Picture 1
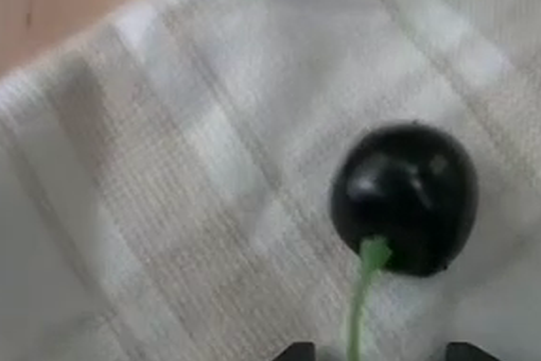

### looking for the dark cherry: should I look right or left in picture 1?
right

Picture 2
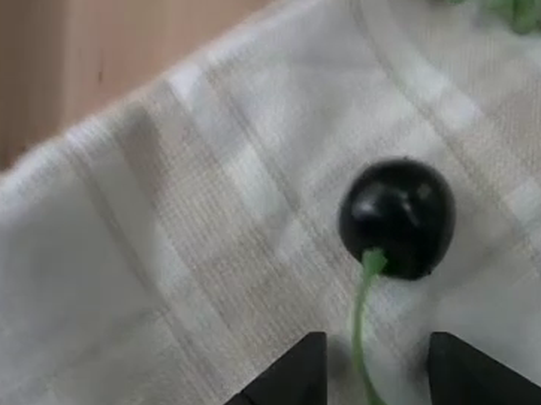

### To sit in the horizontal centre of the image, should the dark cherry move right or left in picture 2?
left

